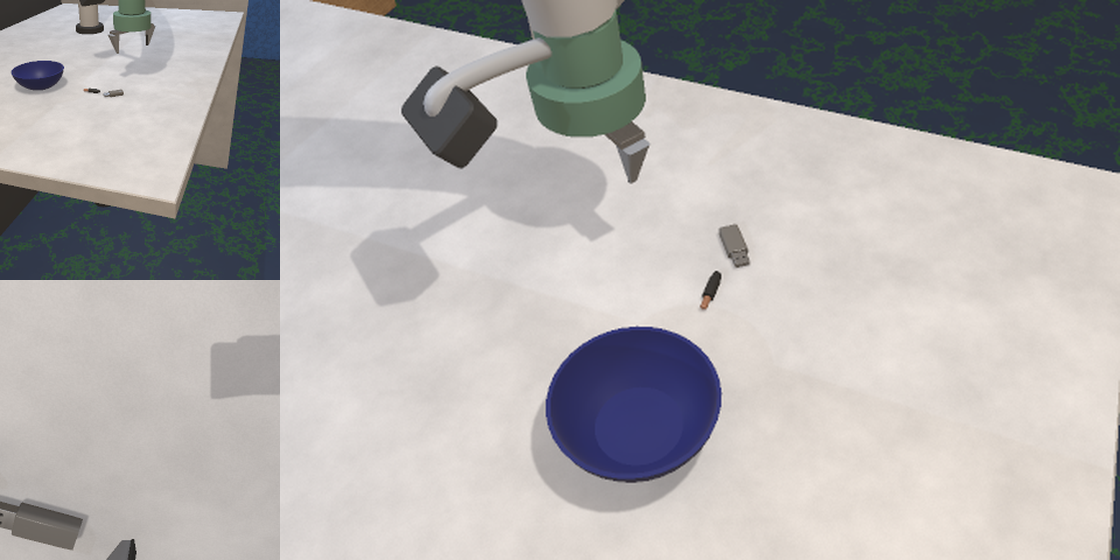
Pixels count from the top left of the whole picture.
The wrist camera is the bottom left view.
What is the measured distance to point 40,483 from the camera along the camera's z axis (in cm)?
21.1

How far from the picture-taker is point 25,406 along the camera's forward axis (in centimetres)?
18.9

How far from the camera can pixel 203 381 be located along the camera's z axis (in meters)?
0.17

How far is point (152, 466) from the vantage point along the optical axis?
0.20m

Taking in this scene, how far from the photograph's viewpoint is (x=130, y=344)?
0.550ft

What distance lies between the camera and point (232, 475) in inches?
7.70

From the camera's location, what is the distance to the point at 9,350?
175 millimetres
